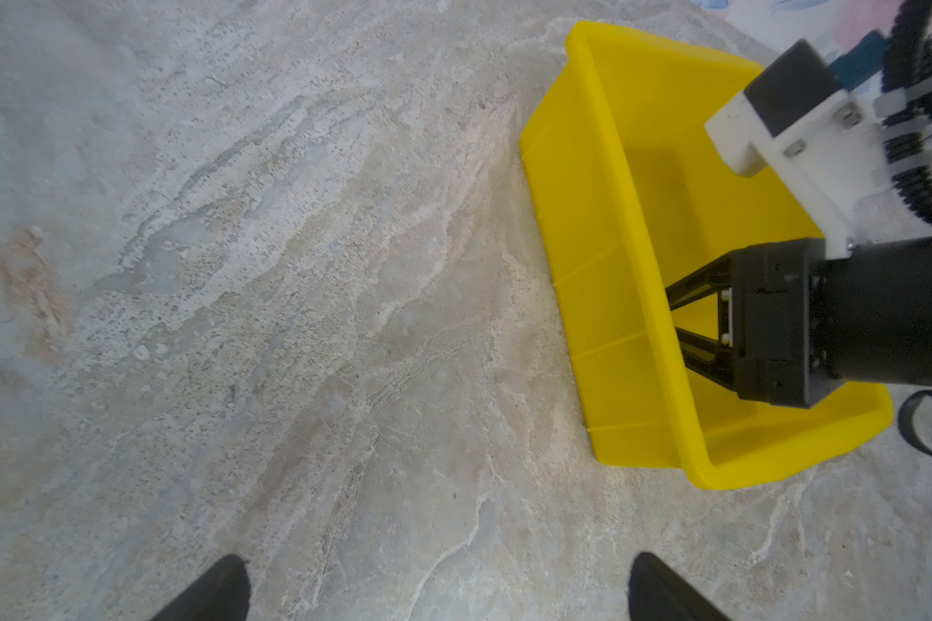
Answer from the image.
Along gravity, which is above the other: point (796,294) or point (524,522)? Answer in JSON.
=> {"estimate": "point (796,294)"}
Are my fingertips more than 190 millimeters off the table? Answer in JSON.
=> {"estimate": false}
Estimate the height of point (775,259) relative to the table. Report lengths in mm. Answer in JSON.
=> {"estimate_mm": 101}
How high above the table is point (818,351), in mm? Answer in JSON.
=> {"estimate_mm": 101}
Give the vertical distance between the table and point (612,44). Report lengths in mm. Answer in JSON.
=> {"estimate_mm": 73}
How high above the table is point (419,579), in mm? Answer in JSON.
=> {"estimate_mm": 0}
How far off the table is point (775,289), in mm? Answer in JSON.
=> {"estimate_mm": 98}
